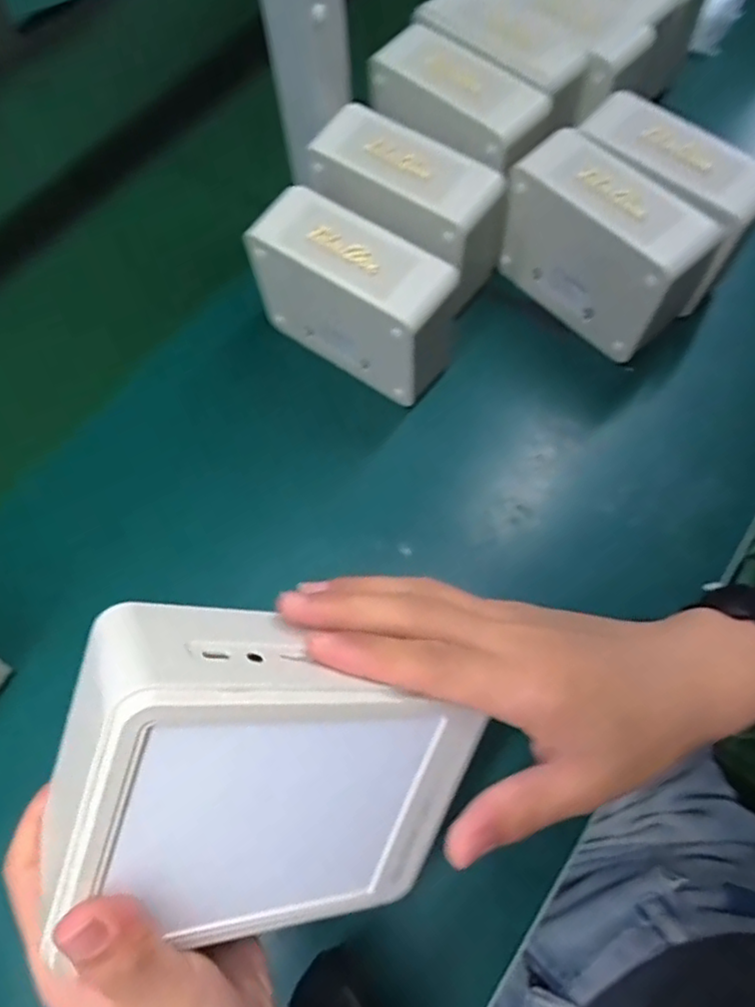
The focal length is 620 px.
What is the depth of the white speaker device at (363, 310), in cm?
44.5
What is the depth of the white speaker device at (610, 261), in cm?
46.2
